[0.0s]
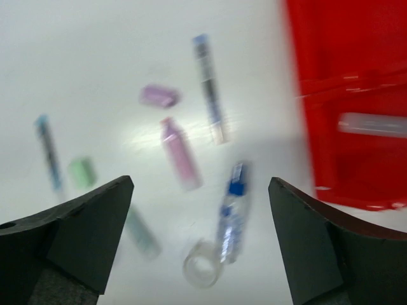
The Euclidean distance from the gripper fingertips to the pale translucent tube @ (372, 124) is 236 mm.
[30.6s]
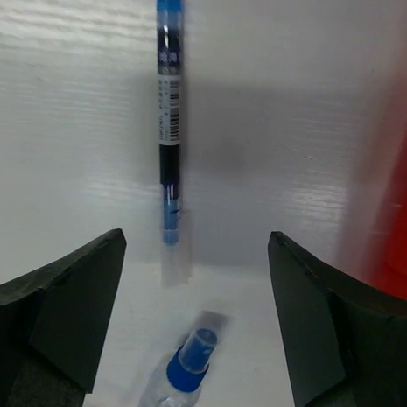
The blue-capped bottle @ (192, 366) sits 97 mm from the gripper's fingertips.
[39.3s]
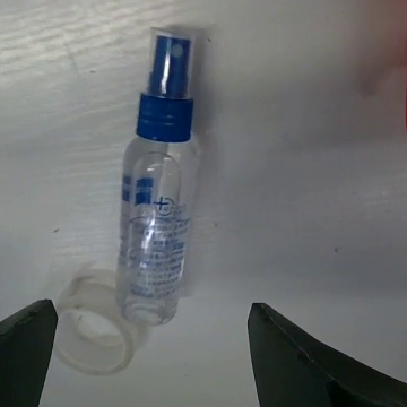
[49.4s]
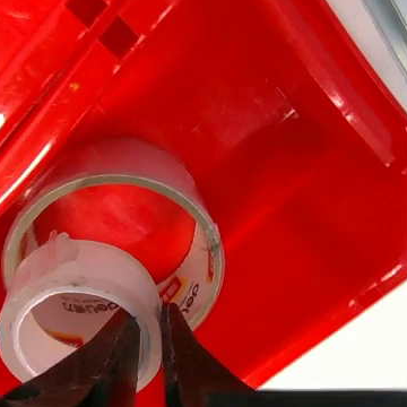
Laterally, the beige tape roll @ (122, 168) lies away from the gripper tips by 10 mm left.
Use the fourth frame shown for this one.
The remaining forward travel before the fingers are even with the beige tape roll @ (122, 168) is 40 mm.
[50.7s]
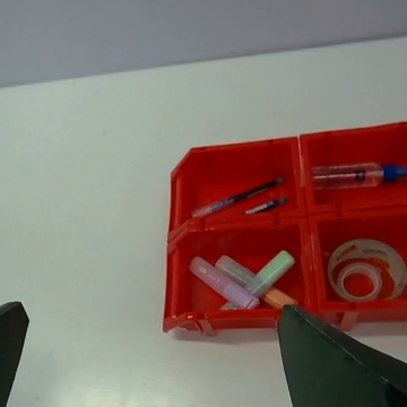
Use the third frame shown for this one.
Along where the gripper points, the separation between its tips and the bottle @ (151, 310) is 40 mm.
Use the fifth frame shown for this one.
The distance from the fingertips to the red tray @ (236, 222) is 398 mm.
